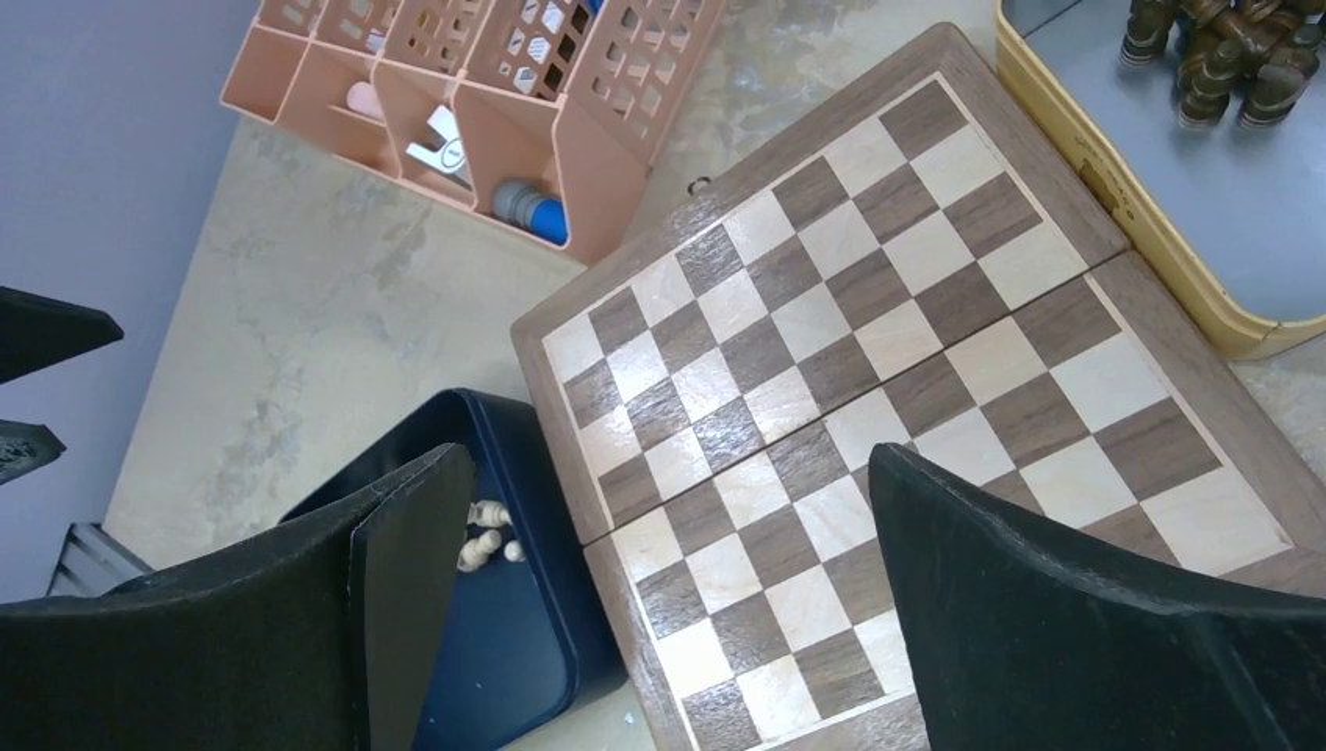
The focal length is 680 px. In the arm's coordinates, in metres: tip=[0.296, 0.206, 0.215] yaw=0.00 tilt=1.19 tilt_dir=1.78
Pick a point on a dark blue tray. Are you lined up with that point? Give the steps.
Dark blue tray: at (527, 653)
Spot straight below the gripper: (860, 505)
Error right in the image ≈ -0.202 m
Error up in the image ≈ -0.077 m
Image right, in the arm's axes = (cos(yaw), sin(yaw)) = (cos(0.00), sin(0.00)) = (1.000, 0.000)
Image up, in the arm's axes = (-sin(yaw), cos(yaw)) = (0.000, 1.000)
Move = error right × image right + error up × image up = -0.202 × (1.000, 0.000) + (-0.077) × (0.000, 1.000) = (-0.202, -0.077) m
Goal = tip + move = (0.296, 0.206) + (-0.202, -0.077) = (0.094, 0.129) m
Length of the move = √((-0.202)² + (-0.077)²) = 0.216 m
Lined up (within 0.02 m)? 0.216 ≥ 0.02, so no
